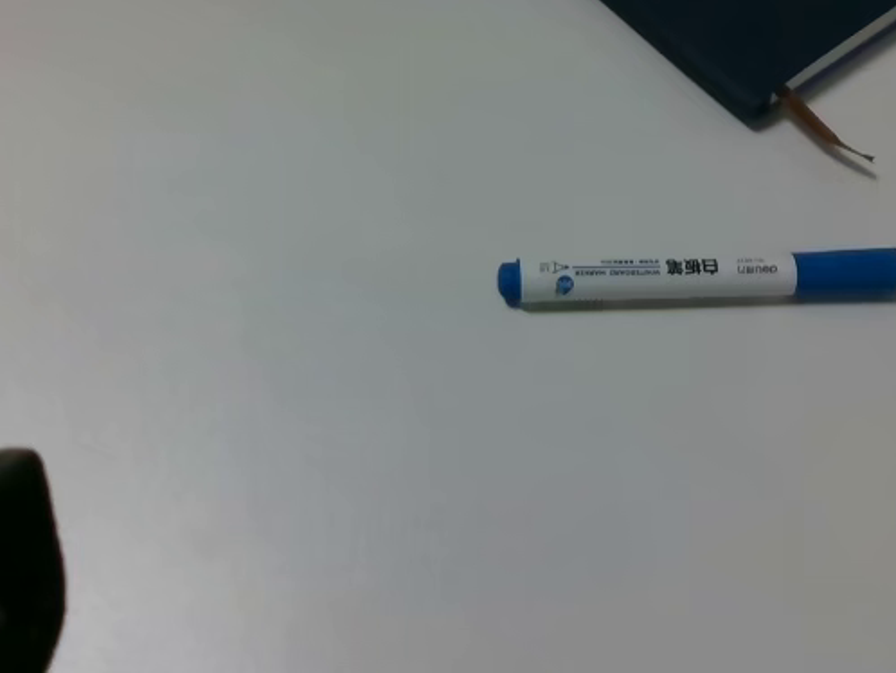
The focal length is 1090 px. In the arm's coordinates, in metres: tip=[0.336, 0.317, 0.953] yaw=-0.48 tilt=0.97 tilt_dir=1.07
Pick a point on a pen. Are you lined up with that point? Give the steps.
Pen: at (702, 279)
Spot straight below the gripper: below the image
Gap right in the image ~ 0.086 m
Gap up in the image ~ 0.154 m
Image right, in the arm's axes = (cos(yaw), sin(yaw)) = (cos(-0.48), sin(-0.48)) = (0.887, -0.462)
Image up, in the arm's axes = (-sin(yaw), cos(yaw)) = (0.462, 0.887)
Move = gap right * image right + gap up * image up = 0.086 * (0.887, -0.462) + 0.154 * (0.462, 0.887) = (0.147, 0.097) m
Goal = tip + move = (0.336, 0.317) + (0.147, 0.097) = (0.483, 0.414) m
Distance to move = sqrt(0.147**2 + 0.097**2) = 0.176 m
Lined up (within 0.02 m)? 0.176 >= 0.02, so no
